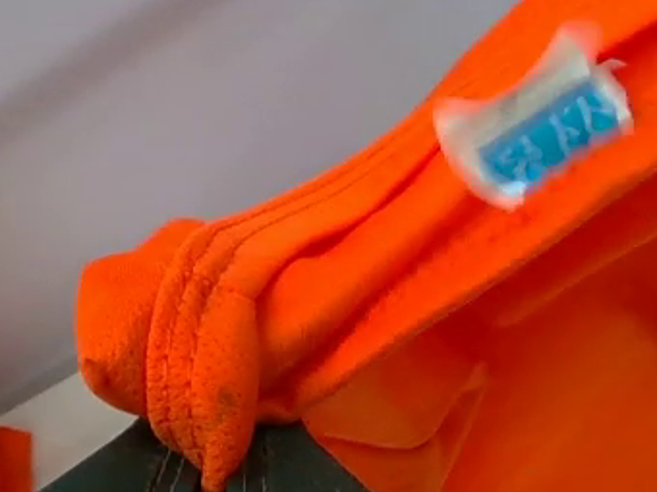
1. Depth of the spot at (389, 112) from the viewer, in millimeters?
767 mm
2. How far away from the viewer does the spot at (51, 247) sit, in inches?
26.8 in
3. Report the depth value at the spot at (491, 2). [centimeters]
74.1 cm
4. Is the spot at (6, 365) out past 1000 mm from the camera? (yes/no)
No
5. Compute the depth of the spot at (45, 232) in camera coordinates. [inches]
26.3 in
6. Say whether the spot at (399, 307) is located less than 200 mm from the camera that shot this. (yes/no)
Yes
